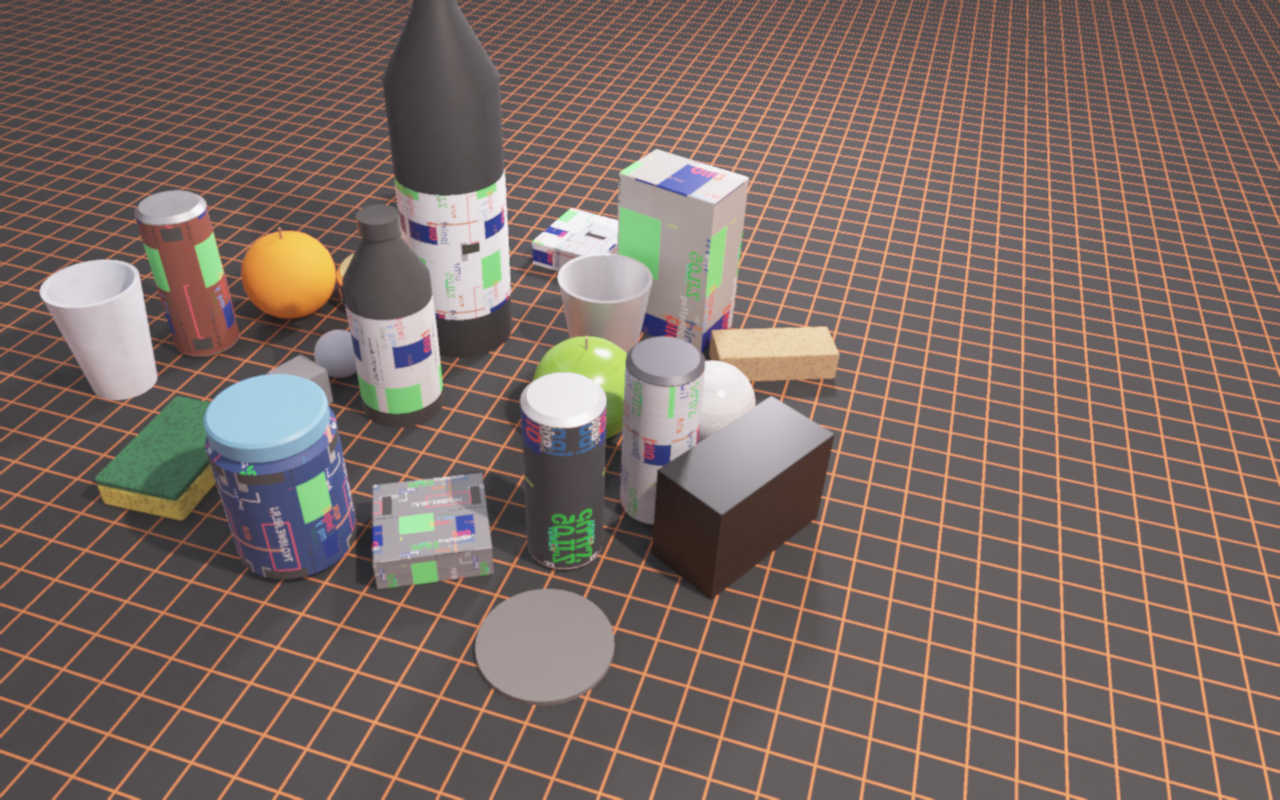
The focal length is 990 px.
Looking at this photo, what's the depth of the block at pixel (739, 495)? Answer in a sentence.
In this image, the depth of the block at pixel (739, 495) is roughly 627mm.
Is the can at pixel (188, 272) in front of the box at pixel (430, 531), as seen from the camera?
No.
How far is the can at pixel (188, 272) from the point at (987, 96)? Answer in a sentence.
The segment joining the can at pixel (188, 272) and the point at (987, 96) has a length of 1092mm.
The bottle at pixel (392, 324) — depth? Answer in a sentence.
The bottle at pixel (392, 324) sits 729mm from the camera.
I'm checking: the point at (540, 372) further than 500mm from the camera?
Yes.
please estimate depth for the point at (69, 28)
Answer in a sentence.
Relative to the camera, the point at (69, 28) sits at a depth of 1473mm.
